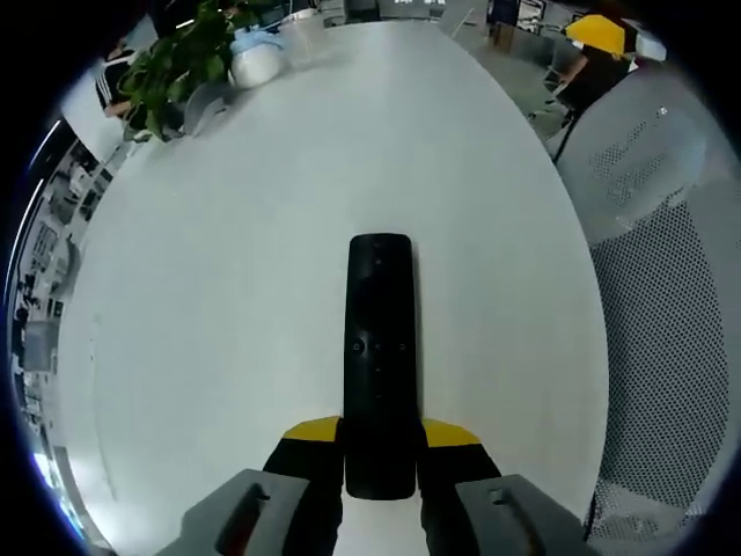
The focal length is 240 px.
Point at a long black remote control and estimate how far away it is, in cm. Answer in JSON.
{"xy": [382, 411], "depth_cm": 10.7}
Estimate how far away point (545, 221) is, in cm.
15.8
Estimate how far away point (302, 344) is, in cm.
14.2
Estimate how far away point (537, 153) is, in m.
0.185
